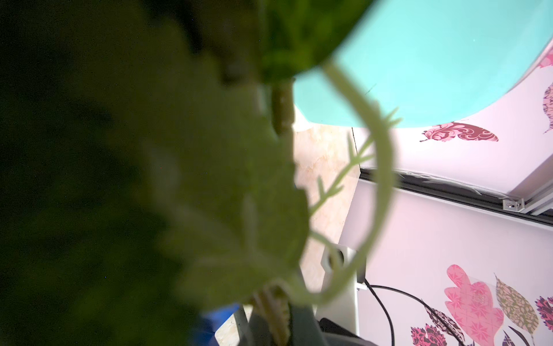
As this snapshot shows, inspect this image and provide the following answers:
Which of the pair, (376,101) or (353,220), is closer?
(376,101)

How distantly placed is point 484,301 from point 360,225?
12.74 inches

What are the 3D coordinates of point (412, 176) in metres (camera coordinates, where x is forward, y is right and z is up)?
(0.683, 0.475, -0.032)

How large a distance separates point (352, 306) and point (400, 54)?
0.714 ft

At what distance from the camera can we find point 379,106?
0.148 meters

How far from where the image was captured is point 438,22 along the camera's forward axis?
0.292ft

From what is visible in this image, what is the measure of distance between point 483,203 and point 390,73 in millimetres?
705

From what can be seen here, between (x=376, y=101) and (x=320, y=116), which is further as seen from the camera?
(x=320, y=116)

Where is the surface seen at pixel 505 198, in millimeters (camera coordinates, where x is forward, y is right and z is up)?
(540, 638, -82)

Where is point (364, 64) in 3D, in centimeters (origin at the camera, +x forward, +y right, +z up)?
(12.2, 5.4, 6.1)

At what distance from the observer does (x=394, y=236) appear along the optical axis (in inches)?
24.95

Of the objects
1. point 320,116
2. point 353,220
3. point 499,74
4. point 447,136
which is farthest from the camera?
point 353,220

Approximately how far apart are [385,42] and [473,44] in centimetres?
3.8

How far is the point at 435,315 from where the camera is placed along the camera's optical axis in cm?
50.8

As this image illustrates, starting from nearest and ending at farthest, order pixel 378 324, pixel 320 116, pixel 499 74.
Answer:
pixel 499 74 < pixel 320 116 < pixel 378 324

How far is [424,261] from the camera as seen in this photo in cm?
57.0

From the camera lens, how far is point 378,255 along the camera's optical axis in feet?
2.054

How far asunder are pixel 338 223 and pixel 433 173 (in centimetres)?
35.3

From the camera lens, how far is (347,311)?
201 millimetres

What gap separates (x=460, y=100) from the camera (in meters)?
0.120

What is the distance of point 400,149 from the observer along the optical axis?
1.960ft

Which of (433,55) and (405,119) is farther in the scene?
(405,119)
